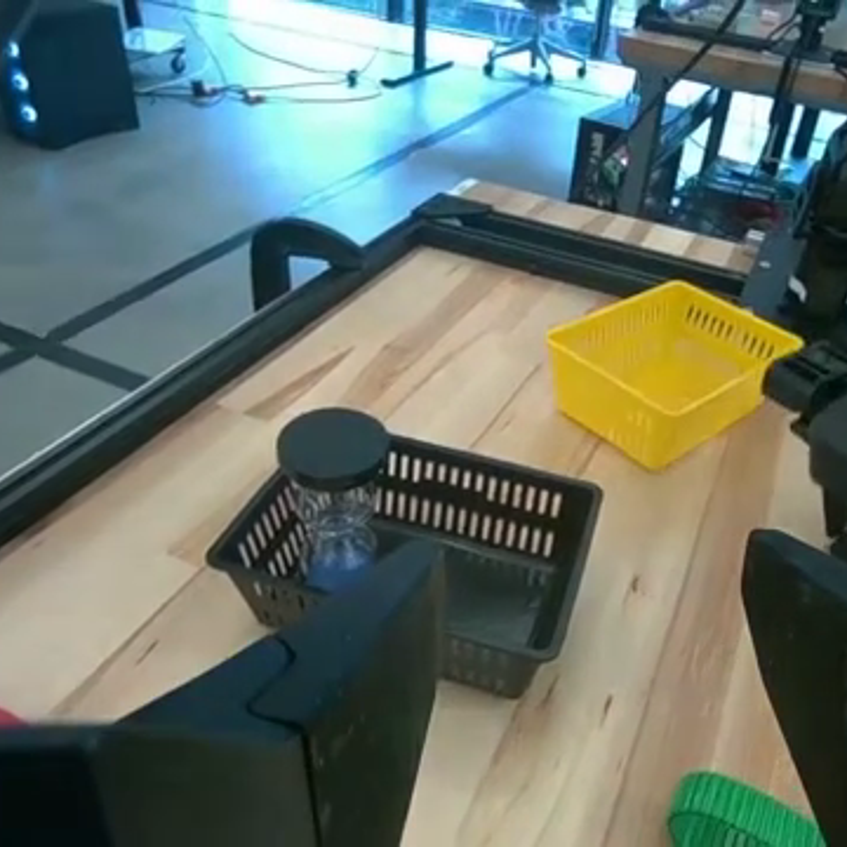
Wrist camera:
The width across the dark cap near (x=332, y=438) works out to 4.3 cm.
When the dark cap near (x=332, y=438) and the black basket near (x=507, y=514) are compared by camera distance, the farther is the black basket.
